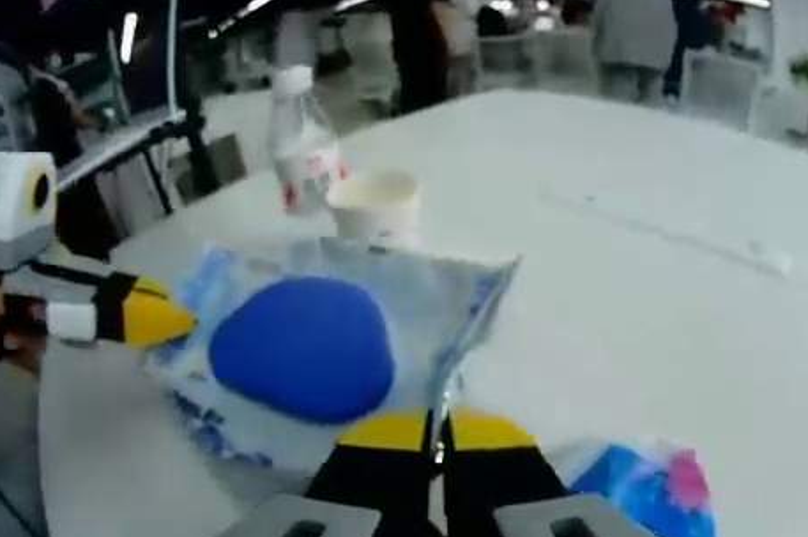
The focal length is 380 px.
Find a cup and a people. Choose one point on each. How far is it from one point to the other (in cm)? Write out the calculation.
Cup: at (372, 205), depth ≈ 25.0 cm
People: at (635, 25), depth ≈ 143.9 cm
Offset in the image plane ≈ 150.4 cm
Depth offset = 143.9 − 25.0 = 118.9 cm
Straight-line distance = √(offset in the image plane² + depth offset²) = √(150.4² + 118.9²) = 191.7 cm
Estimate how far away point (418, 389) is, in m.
0.138
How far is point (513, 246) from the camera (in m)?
0.333
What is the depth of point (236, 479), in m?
0.161
